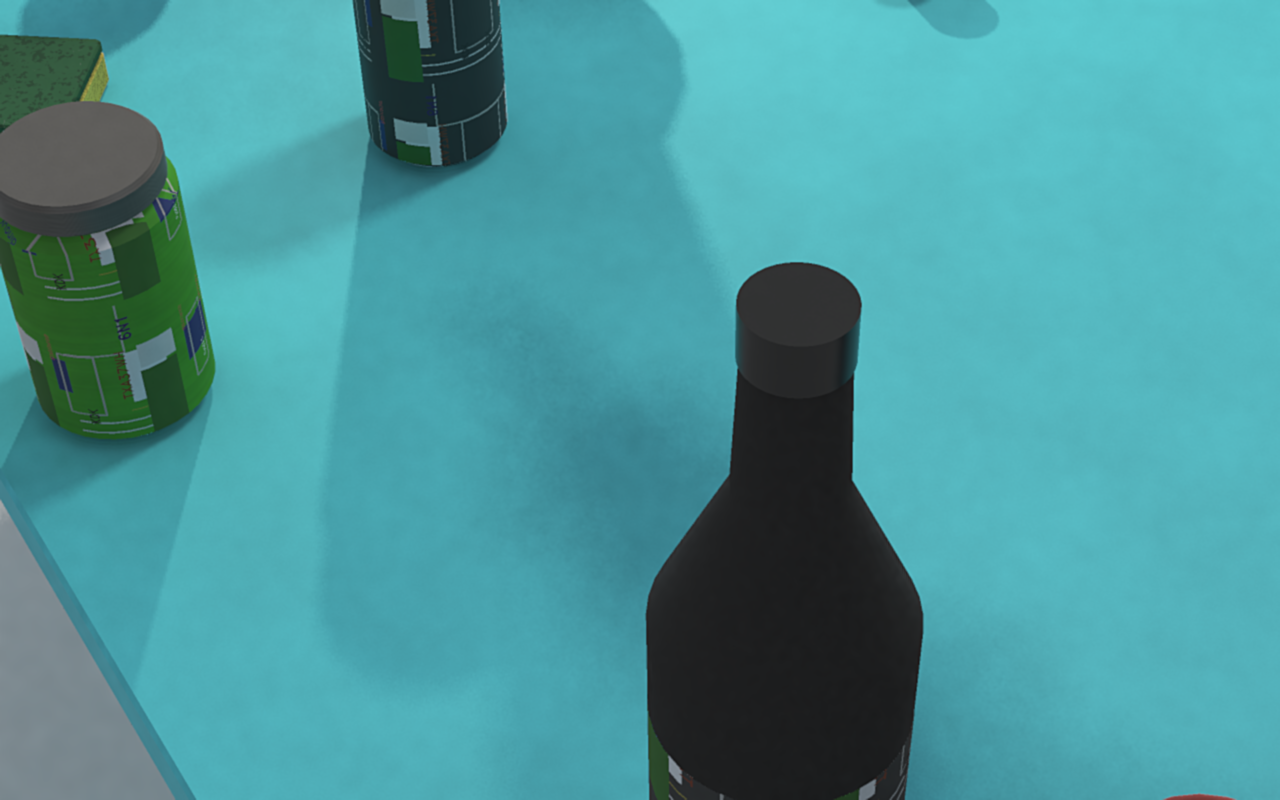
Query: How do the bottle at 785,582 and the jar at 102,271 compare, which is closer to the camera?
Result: the bottle
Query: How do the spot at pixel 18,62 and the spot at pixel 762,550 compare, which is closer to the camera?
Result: the spot at pixel 762,550
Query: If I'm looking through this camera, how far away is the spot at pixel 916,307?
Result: 0.985 metres
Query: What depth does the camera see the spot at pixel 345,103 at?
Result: 1.094 metres
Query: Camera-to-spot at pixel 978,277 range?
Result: 0.998 metres
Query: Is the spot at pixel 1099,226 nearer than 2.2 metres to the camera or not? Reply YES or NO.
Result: YES
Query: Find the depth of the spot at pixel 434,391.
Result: 0.953 metres
